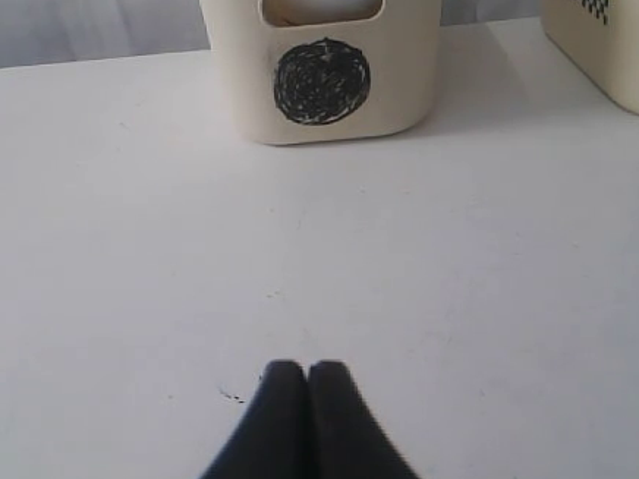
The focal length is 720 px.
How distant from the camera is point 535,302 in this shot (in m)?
0.375

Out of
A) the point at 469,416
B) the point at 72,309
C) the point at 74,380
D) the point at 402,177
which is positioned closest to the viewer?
the point at 469,416

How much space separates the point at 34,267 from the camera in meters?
0.432

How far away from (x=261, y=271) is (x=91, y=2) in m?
0.472

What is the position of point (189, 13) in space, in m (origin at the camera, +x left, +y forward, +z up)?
(0.137, 0.751, 0.238)

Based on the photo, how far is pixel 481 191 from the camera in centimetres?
46.3

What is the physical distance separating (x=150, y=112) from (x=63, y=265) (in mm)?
209

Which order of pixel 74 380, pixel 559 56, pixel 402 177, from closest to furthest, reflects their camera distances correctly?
pixel 74 380
pixel 402 177
pixel 559 56

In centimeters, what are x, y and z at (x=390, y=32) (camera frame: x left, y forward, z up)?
(-4.6, 46.9, 13.5)

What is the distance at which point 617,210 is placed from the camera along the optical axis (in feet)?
1.431

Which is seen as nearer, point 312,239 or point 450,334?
point 450,334

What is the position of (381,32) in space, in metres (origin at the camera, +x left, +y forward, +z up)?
(-0.040, 0.468, 0.135)

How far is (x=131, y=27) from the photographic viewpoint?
2.487 feet

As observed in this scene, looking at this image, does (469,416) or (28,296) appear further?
(28,296)

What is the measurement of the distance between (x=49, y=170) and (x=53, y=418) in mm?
252

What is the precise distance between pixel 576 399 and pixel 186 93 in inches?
16.83

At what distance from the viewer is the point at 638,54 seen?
49.6 centimetres

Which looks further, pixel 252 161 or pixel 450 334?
pixel 252 161

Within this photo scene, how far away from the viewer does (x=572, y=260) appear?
40.1 cm

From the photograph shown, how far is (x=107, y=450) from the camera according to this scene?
31.5 cm

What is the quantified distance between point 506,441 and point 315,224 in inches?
7.32

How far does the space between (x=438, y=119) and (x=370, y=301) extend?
8.57 inches

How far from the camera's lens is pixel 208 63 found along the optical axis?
2.215 feet
